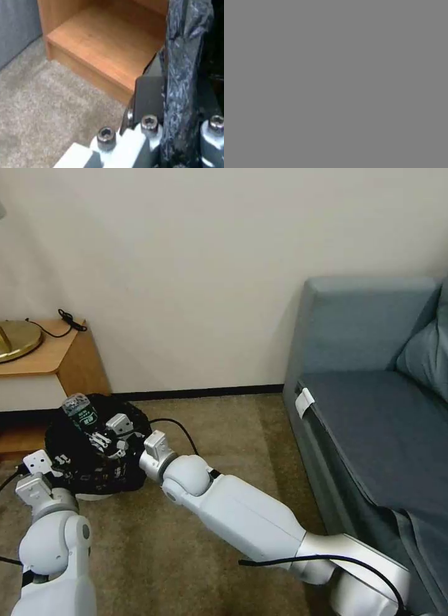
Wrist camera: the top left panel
the black liner at (185, 46) distance from viewpoint (cm) = 9.5
point (200, 42) range from camera (cm) = 9.4
point (144, 18) observed depth (cm) = 71.7
lens-to-point (1, 36) distance (cm) = 62.1
est. distance the black liner at (185, 46) to point (83, 45) (cm) = 55.1
